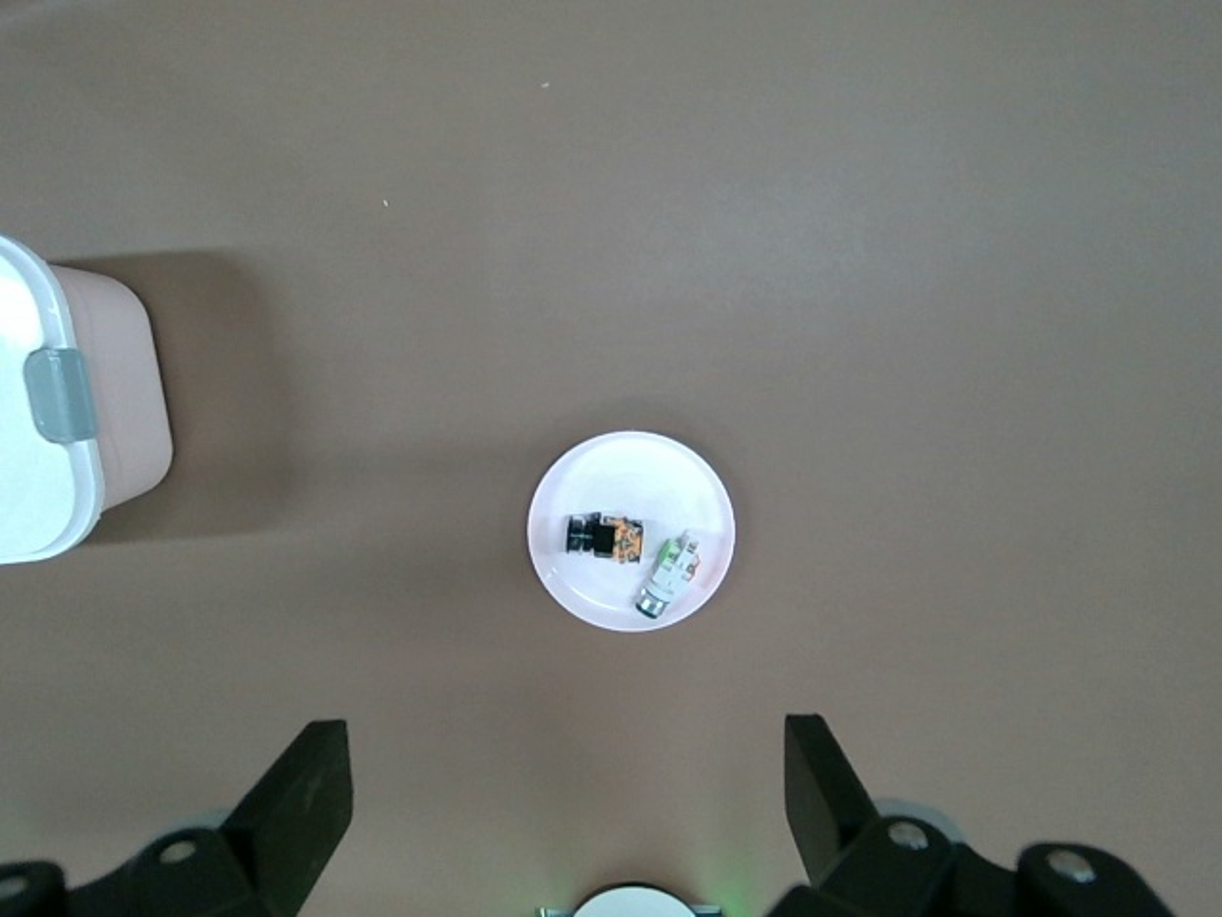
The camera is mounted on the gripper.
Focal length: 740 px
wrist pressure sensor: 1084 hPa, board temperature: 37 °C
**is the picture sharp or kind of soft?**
it's a bit soft and grainy, so fine details are hard to make out.

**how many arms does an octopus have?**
an octopus has eight arms.

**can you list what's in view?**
a plate, two small switch-like parts, a lidded container, black gripper fingers and a white rounded thing at the bottom edge

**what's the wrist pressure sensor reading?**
the wrist pressure sensor reads 1084 hPa.

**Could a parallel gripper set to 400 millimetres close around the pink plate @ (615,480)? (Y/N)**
Y.

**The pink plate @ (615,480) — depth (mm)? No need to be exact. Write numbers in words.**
Six hundred sixty-three millimetres.

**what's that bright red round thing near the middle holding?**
it's actually white or very pale pink, not red, and it's holding two small switch-like parts.

